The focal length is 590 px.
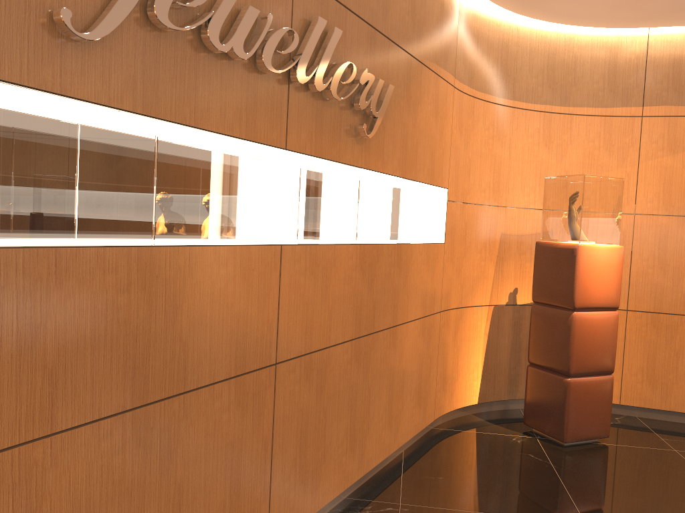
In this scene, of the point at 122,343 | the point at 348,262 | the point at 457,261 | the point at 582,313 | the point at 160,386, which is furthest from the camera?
the point at 457,261

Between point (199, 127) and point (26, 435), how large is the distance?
1089 millimetres

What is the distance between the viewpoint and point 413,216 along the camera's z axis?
384 cm

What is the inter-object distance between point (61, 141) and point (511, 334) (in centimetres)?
427

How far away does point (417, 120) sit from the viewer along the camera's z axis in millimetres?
3760

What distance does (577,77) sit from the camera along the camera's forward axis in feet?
16.7

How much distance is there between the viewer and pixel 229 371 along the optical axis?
2274 millimetres

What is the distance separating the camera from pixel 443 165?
426 cm

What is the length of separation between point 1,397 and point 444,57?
352 centimetres

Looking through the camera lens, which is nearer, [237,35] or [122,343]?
[122,343]

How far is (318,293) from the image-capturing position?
9.29ft

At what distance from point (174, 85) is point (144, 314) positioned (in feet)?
2.44

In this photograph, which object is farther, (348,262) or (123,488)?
(348,262)

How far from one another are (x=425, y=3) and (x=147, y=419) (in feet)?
9.93

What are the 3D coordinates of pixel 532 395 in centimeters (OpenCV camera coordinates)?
(148, 108, 461)

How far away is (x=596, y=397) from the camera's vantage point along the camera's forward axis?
440 cm

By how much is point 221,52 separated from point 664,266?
4416mm

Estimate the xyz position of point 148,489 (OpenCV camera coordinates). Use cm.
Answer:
(-64, 77, 195)

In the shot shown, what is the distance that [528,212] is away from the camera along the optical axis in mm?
5084

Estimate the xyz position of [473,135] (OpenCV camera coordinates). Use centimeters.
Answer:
(103, -96, 468)

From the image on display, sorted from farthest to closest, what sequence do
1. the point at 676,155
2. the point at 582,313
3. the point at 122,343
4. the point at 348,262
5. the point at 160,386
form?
the point at 676,155 > the point at 582,313 > the point at 348,262 > the point at 160,386 > the point at 122,343

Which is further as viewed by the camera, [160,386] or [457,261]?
[457,261]

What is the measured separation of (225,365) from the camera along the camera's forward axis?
2255 mm
